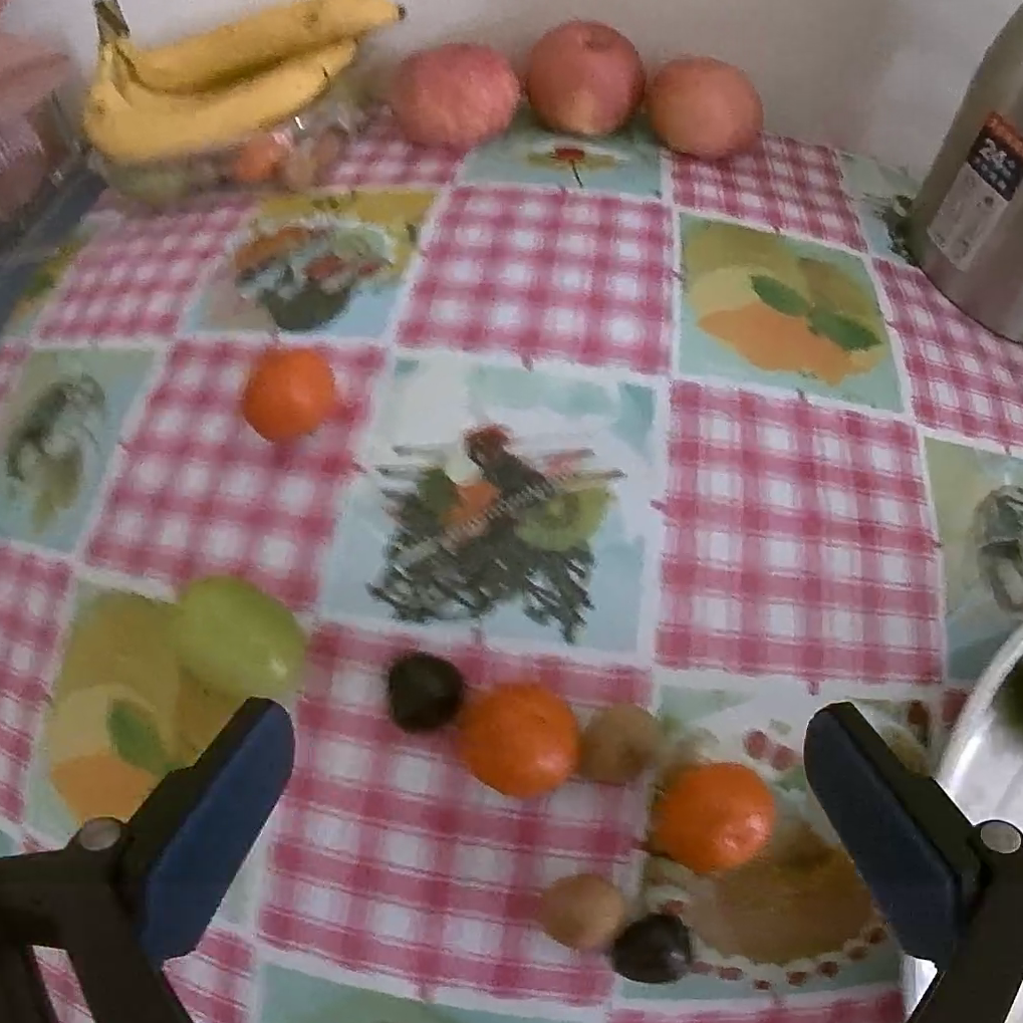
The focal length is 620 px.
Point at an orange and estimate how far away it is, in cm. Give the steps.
Position in the image: (519, 733)
Endpoints: (458, 740), (578, 740)
Apparent size = 578 − 458 = 120 px
Actual size ≈ 3.5 cm
Distance from the camera = focal length × actual size ÷ apparent size = 620 × 3.5 ÷ 120 = 18.1 cm
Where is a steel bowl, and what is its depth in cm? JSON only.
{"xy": [1004, 769], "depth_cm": 18.3}
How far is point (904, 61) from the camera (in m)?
0.272
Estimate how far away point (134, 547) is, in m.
0.215
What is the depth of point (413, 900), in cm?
16.9
